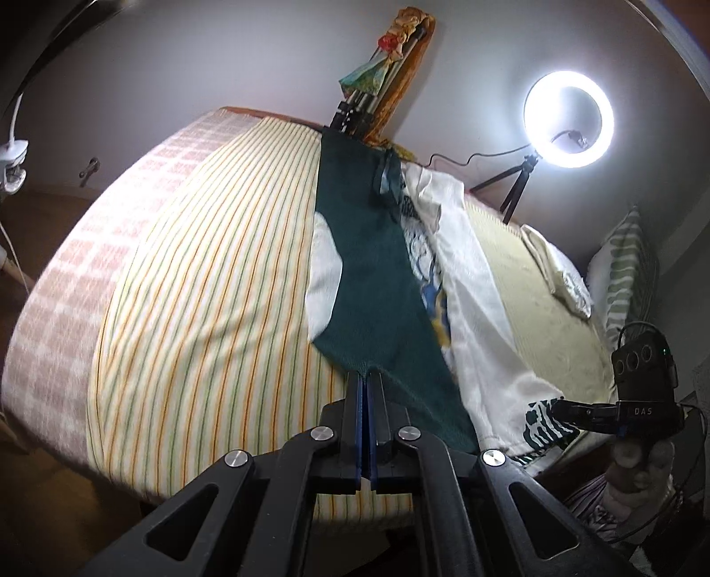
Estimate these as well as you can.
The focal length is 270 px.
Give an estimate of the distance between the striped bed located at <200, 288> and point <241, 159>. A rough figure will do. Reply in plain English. Between the striped bed located at <200, 288> and point <241, 159>, the distance is 22 centimetres.
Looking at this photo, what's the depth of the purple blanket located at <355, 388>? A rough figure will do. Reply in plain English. I'd need a view that shows the purple blanket, and this one doesn't.
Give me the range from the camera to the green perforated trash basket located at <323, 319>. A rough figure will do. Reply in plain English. This photo doesn't show any green perforated trash basket.
